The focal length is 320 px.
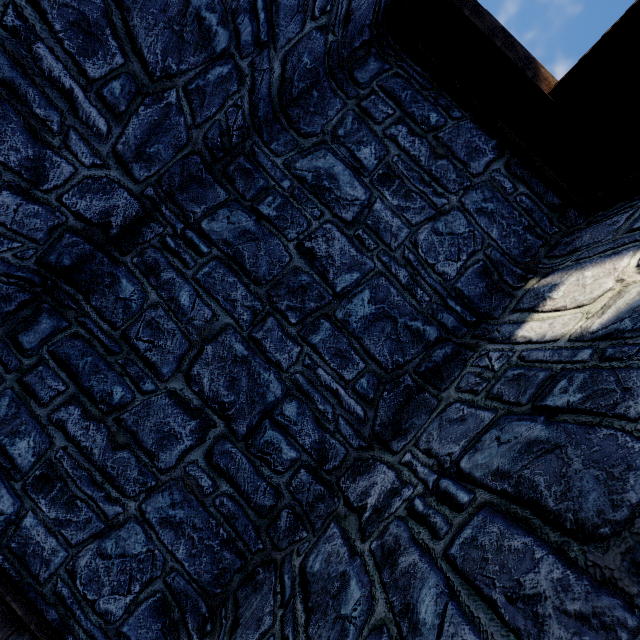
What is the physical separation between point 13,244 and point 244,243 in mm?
1624

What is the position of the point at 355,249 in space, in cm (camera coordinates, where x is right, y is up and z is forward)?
(34, 68, 307)

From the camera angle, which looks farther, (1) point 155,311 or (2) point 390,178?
(2) point 390,178

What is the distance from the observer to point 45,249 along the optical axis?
8.04ft

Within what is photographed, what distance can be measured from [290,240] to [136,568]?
2.98 meters

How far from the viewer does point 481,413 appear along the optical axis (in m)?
2.01

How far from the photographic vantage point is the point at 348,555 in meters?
1.89

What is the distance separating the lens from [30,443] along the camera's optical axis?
256cm

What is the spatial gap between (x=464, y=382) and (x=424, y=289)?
38.6 inches

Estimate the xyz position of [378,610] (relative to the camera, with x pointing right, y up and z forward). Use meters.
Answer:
(0.26, -1.29, 1.42)

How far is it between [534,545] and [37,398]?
3412 mm

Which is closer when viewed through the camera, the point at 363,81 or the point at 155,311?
the point at 155,311

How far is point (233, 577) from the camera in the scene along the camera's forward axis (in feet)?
8.29

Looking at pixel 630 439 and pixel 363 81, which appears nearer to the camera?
pixel 630 439

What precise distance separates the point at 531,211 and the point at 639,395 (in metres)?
2.63

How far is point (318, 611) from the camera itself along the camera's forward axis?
171cm

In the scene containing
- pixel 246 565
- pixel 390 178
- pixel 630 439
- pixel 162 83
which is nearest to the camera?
pixel 630 439

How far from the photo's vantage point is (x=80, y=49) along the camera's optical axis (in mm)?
1651

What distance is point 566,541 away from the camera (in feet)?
3.51

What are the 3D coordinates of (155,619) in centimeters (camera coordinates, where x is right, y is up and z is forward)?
(-127, -231, 246)

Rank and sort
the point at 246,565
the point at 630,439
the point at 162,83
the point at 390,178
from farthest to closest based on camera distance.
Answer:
1. the point at 390,178
2. the point at 246,565
3. the point at 162,83
4. the point at 630,439

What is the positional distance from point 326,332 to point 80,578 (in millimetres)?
2705

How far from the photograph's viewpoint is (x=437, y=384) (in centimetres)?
278
